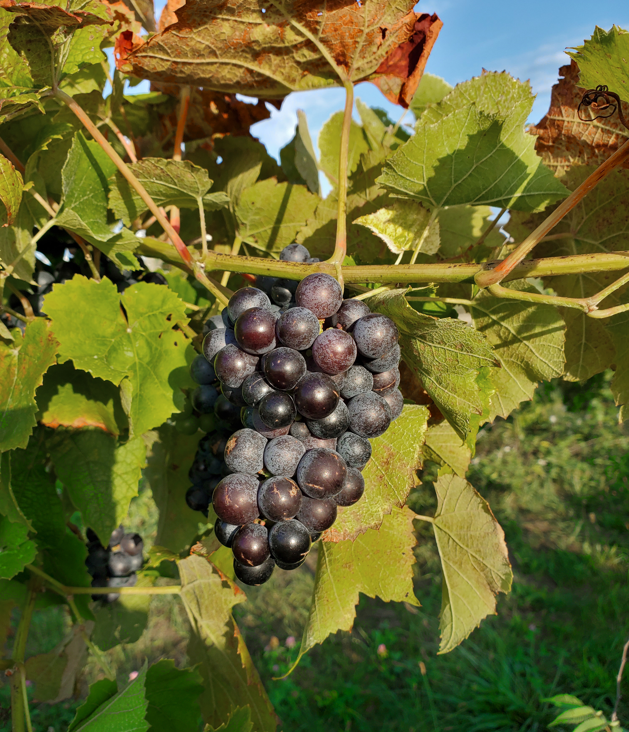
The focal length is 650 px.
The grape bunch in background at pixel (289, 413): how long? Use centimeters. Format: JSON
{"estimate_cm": 12.6}
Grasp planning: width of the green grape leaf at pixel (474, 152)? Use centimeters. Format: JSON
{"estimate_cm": 6.5}
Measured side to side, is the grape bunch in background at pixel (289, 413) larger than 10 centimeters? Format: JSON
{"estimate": false}
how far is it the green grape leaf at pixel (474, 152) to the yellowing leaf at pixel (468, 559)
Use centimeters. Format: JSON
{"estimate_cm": 19.9}
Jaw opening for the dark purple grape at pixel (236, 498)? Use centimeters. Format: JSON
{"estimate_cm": 1.9}
